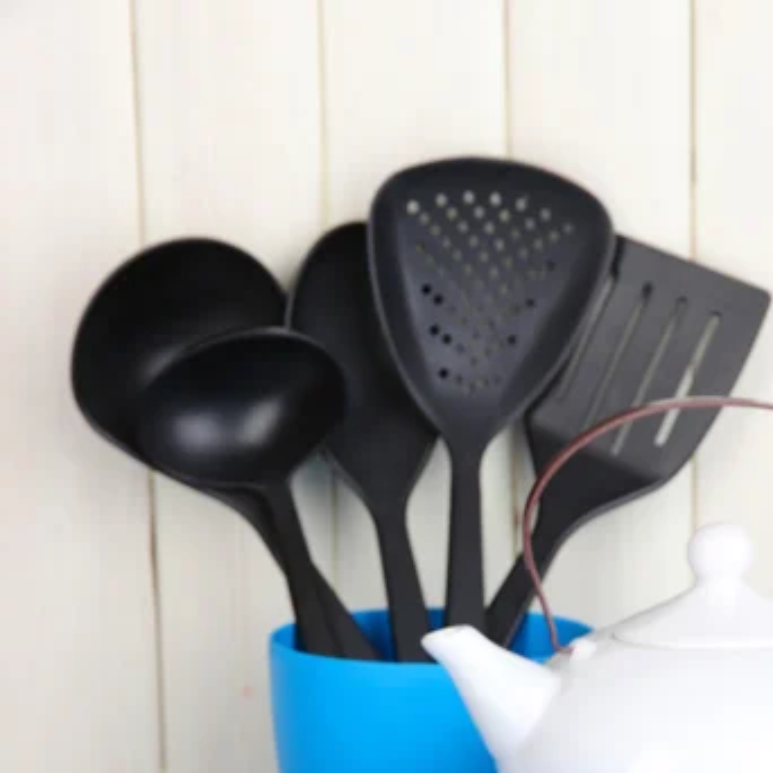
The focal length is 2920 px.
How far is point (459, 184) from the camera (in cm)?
127.6
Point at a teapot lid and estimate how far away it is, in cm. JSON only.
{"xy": [719, 604], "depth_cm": 111.4}
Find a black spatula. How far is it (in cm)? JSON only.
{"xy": [482, 313], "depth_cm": 127.2}
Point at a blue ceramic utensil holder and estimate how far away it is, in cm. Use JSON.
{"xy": [383, 749], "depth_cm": 122.6}
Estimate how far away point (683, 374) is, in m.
1.280
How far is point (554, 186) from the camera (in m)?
1.277
